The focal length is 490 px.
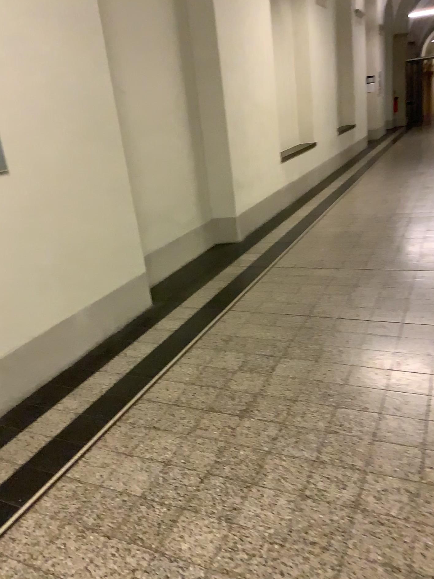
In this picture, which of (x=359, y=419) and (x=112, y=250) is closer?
(x=359, y=419)

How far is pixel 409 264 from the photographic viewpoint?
411 centimetres

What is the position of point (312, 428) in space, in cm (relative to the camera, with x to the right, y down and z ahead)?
(44, 63, 225)

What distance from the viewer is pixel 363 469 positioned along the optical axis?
1965 mm

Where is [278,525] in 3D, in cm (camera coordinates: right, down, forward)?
(22, 84, 176)

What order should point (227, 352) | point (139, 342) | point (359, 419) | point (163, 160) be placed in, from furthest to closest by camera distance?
point (163, 160) → point (139, 342) → point (227, 352) → point (359, 419)

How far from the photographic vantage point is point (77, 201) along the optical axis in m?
3.15

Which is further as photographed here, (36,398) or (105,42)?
(105,42)

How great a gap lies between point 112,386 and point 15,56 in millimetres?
1887

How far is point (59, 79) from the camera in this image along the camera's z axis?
9.62ft

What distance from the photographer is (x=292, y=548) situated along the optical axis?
1.67 meters

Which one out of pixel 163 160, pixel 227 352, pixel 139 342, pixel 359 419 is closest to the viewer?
pixel 359 419

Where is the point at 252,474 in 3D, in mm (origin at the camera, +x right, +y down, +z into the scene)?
(146, 752, 2011)

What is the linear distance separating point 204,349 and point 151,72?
8.56 ft

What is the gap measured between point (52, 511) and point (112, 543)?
33cm

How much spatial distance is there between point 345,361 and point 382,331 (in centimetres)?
43

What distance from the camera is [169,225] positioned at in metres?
4.75

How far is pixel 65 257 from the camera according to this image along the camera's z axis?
10.1 ft

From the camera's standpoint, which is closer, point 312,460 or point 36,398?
point 312,460

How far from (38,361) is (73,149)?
52.5 inches

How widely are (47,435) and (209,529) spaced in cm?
104

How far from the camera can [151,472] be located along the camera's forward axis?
6.85 feet

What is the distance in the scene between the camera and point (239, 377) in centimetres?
275
